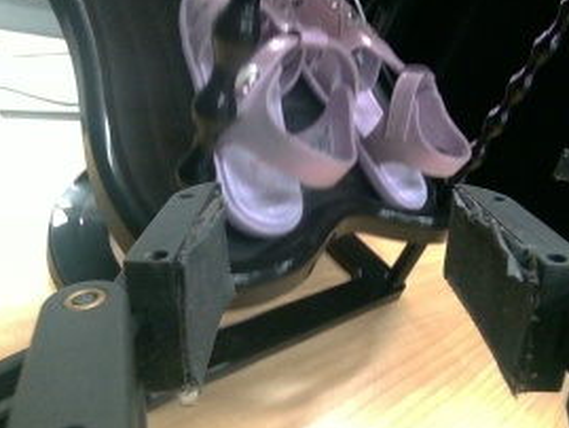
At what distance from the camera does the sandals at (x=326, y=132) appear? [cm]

around 24.8 cm

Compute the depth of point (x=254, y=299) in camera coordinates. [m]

around 0.216 m

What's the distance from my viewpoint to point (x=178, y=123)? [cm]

around 24.4 cm

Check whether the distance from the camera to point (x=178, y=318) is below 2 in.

no

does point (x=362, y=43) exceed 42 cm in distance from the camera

no

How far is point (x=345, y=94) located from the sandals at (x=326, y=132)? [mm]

around 22 mm

